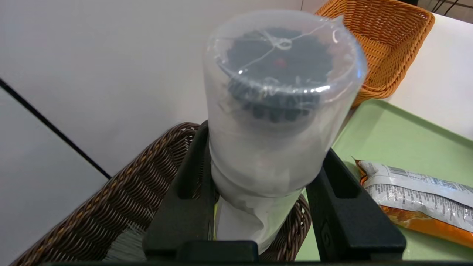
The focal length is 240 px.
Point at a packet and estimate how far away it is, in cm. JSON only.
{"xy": [426, 202], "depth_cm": 28.7}
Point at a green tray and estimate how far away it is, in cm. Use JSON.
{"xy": [388, 137], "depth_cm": 40.7}
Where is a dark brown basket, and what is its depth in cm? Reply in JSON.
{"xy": [79, 239], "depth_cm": 24.9}
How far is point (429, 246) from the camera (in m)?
0.31
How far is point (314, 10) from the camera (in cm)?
48.1
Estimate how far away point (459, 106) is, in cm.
44.3
